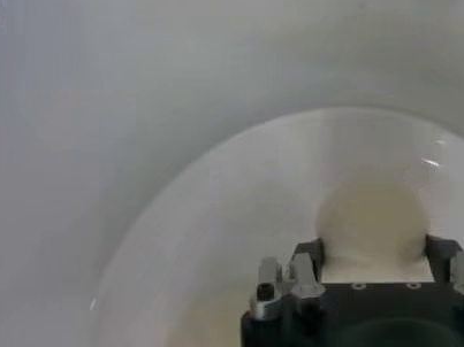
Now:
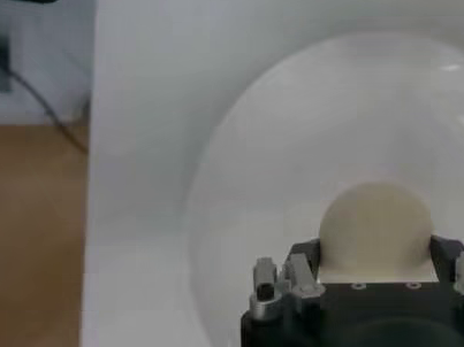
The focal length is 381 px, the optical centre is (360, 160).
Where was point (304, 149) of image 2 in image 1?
[248, 248]
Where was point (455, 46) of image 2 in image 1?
[440, 116]
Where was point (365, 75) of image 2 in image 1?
[327, 156]
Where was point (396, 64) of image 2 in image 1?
[366, 143]
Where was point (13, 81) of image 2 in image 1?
out of view
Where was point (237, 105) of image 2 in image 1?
[160, 198]
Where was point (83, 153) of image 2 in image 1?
hidden
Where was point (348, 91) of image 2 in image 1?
[305, 175]
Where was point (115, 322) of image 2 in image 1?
out of view
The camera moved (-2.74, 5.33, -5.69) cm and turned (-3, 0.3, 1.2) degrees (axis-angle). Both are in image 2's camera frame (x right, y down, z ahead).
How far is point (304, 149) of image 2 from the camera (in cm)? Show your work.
In image 1: (248, 248)
Lens distortion: small
Without the rotation = (248, 248) rotated by (3, -0.3, -1.2) degrees = (249, 230)
Disparity in y = 230 - 149 = 81 px
Pixels from centre = 230 - 160 = 70 px
Depth = (focal length * move down - pixels from centre * move ahead) / disparity = (381 * 5.33 - 70 * (-5.69)) / 81 = (2030.73 - (-398.3)) / 81 = 2429.03 / 81 = 30.0 cm
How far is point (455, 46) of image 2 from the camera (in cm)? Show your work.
In image 1: (440, 116)
Lens distortion: small
Without the rotation = (440, 116) rotated by (3, -0.3, -1.2) degrees = (437, 94)
Disparity in y = 94 - 46 = 48 px
Pixels from centre = 94 - 160 = -66 px
Depth = (focal length * move down - pixels from centre * move ahead) / disparity = (381 * 5.33 - (-66) * (-5.69)) / 48 = (2030.73 - 375.54) / 48 = 1655.19 / 48 = 34.5 cm
